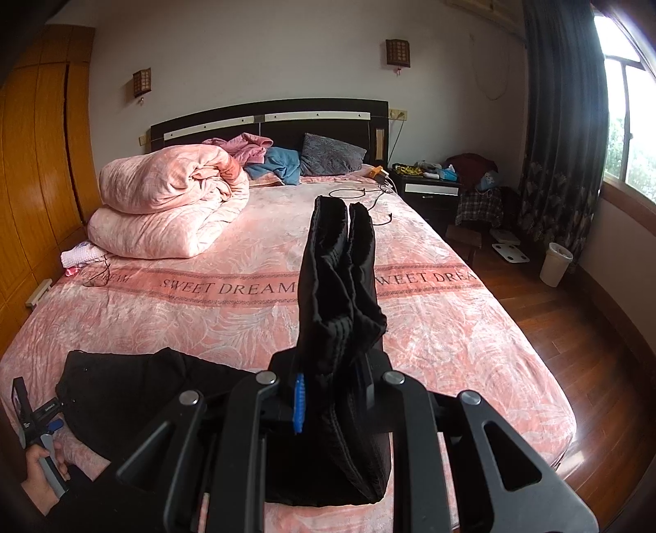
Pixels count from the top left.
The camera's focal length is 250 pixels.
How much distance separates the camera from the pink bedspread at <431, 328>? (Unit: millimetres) Around 514 millimetres
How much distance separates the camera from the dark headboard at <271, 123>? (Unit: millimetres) Around 1633 millimetres
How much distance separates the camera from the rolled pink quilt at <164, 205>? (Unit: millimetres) Around 709 millimetres
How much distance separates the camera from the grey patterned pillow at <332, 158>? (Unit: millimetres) Around 1578 millimetres
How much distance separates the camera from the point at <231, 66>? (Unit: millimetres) Around 1369 millimetres
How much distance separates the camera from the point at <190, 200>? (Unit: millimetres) Around 781 millimetres
